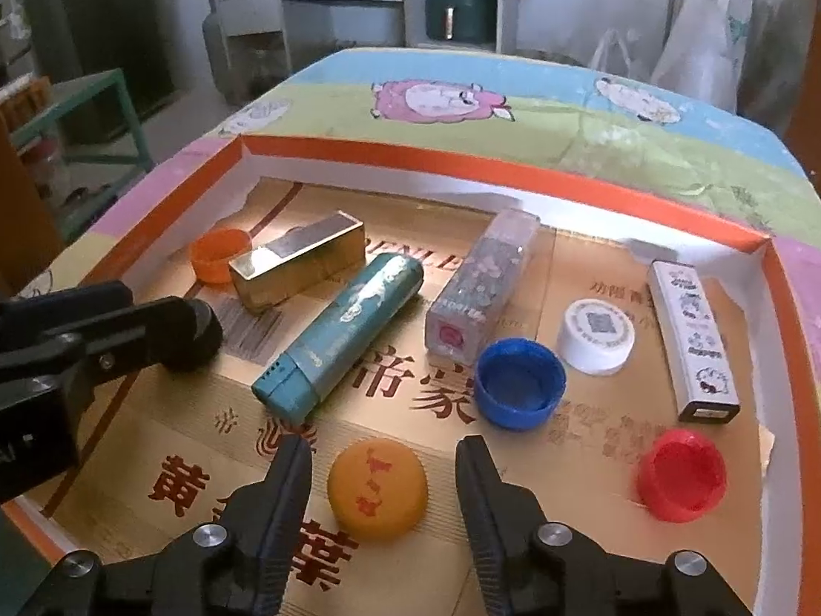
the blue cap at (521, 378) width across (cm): 3.0
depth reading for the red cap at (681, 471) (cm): 12.1
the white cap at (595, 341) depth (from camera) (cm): 15.2
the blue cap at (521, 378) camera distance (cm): 15.1
